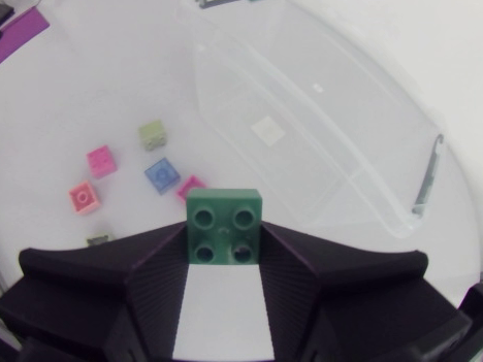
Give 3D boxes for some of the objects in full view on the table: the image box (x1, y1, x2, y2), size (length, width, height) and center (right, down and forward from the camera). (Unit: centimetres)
- pink toy block: [69, 180, 100, 215]; [3.7, 3.5, 2.1]; [-19.0, 2.7, 24.2] cm
- pink toy block: [87, 145, 117, 178]; [3.4, 3.3, 2.2]; [-17.6, -1.9, 26.1] cm
- olive green toy block: [138, 120, 167, 151]; [3.2, 2.6, 3.1]; [-11.3, -5.4, 28.2] cm

